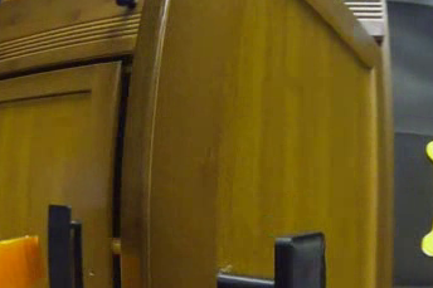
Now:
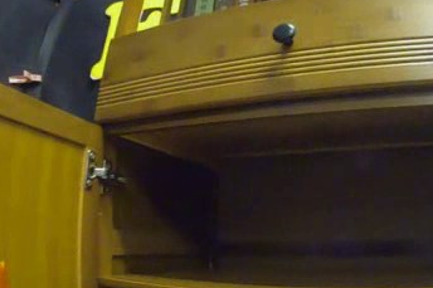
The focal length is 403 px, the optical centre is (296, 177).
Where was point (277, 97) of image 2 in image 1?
[111, 56]
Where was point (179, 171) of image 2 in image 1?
hidden
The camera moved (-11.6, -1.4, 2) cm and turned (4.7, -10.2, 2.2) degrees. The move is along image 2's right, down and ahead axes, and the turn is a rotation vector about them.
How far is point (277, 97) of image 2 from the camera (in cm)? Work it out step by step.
Match in image 1: (111, 56)
Lens distortion: too large to triangulate
Depth ≈ 43.3 cm
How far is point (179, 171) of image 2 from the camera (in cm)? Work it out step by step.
Match in image 1: hidden, so can't triangulate
Depth ≈ 71.2 cm
